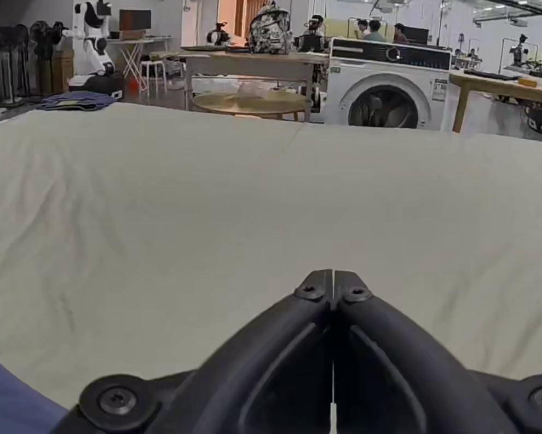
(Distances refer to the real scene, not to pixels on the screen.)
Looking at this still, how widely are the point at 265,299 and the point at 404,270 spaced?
17.7 centimetres

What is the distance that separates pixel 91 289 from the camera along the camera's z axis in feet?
1.12

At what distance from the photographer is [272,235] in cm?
45.1

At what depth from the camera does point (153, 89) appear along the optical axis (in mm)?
4112

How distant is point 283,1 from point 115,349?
255.07 inches

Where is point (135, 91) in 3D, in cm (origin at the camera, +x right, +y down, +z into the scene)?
(-200.9, -165.2, 399.0)

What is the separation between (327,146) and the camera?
2.501 ft

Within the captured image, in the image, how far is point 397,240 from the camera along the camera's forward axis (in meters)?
0.43

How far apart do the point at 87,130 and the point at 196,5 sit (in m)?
6.05

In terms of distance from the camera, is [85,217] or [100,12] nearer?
[85,217]

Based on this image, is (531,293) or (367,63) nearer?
(531,293)

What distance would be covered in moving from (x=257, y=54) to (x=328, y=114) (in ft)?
1.65

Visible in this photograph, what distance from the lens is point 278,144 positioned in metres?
0.77

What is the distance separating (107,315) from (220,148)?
50.2 cm

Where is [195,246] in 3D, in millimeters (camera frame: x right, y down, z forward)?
(-103, 42, 425)

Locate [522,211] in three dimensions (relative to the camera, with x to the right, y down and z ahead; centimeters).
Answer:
(46.5, 1.8, 45.8)

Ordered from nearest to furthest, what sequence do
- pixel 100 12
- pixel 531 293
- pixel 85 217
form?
1. pixel 531 293
2. pixel 85 217
3. pixel 100 12

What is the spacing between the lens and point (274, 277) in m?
0.38

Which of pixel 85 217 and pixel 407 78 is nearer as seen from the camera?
pixel 85 217

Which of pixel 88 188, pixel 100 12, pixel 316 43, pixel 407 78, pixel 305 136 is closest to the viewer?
pixel 88 188

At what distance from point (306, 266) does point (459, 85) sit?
1.35 meters

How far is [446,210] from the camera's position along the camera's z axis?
19.30 inches

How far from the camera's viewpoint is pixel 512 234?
16.03 inches
